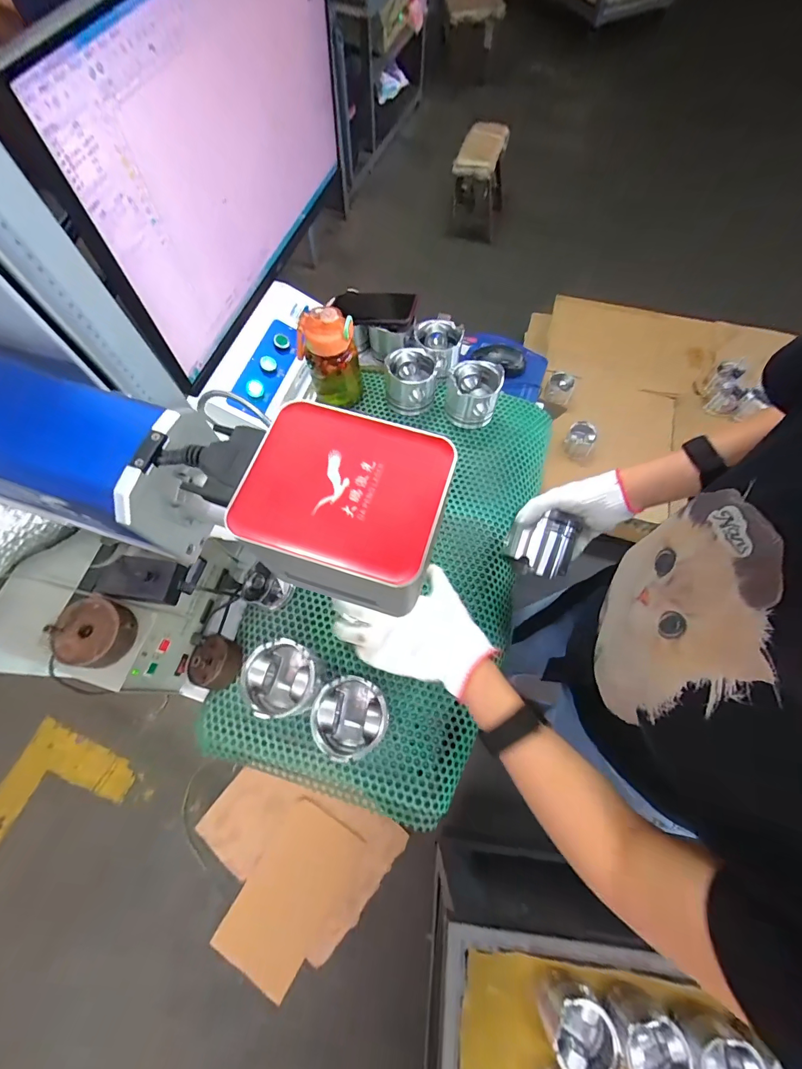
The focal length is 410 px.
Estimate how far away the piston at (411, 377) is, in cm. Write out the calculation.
Endpoints: (411, 347), (411, 416)
Physical span: about 12.7 cm
Span in the image = 416 - 347 = 69 px
Depth = focal length * physical span / span in the image = 410 * 12.7 / 69 = 75.5 cm
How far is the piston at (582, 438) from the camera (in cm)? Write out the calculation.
Endpoints: (581, 420), (581, 460)
Physical span: about 13.6 cm
Span in the image = 460 - 420 = 40 px
Depth = focal length * physical span / span in the image = 410 * 13.6 / 40 = 139.4 cm
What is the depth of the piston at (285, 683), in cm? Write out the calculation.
Endpoints: (238, 680), (322, 680)
Physical span: about 11.1 cm
Span in the image = 322 - 238 = 84 px
Depth = focal length * physical span / span in the image = 410 * 11.1 / 84 = 54.2 cm
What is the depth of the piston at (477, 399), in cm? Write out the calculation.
Endpoints: (473, 360), (473, 429)
Physical span: about 12.4 cm
Span in the image = 429 - 360 = 69 px
Depth = focal length * physical span / span in the image = 410 * 12.4 / 69 = 73.7 cm
